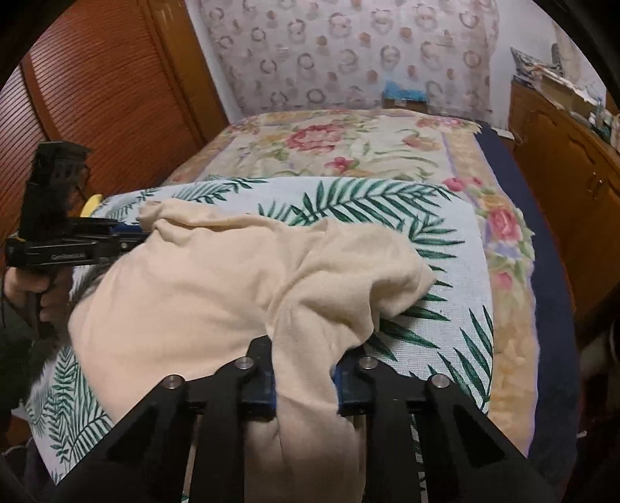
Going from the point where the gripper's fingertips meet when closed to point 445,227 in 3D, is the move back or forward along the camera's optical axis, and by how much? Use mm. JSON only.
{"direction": "forward", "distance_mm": 27}

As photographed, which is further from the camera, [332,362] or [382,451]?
[332,362]

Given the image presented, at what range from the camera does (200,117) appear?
3.696ft

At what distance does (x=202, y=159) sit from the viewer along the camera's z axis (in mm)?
969

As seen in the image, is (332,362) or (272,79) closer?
(332,362)

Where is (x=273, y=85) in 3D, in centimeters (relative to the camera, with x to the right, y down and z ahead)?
(-26.1, -145.7, 163.7)

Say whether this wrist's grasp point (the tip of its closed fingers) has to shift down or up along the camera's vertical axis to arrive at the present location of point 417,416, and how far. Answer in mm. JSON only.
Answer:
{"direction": "down", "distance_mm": 20}

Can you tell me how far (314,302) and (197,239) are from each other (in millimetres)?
105

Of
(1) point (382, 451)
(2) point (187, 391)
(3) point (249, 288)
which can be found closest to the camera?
(1) point (382, 451)

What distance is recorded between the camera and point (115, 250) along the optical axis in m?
0.16

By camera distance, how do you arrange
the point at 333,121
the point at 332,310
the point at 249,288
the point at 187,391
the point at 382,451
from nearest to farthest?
the point at 382,451, the point at 187,391, the point at 332,310, the point at 249,288, the point at 333,121

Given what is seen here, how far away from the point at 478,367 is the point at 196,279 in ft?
0.56

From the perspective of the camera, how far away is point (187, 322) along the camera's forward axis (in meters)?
0.12

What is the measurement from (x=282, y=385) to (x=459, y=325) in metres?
0.10

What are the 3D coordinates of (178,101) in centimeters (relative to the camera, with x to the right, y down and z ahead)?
(-67.7, -83.6, 95.2)

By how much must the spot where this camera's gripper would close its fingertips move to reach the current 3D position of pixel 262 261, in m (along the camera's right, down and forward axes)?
(-0.026, -0.034, 0.010)

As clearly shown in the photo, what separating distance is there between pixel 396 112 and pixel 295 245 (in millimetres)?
1203

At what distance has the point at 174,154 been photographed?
1.03m

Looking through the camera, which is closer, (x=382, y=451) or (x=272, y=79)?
(x=382, y=451)

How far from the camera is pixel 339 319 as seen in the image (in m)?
0.10

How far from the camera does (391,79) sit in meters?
1.32

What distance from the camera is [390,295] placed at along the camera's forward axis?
0.372 feet

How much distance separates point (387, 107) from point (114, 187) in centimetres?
166.2

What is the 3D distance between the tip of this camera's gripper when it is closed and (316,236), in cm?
5.1

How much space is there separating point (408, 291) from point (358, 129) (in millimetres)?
1005

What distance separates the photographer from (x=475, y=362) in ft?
0.31

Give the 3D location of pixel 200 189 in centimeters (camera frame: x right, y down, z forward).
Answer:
(-12.8, -8.3, 26.9)
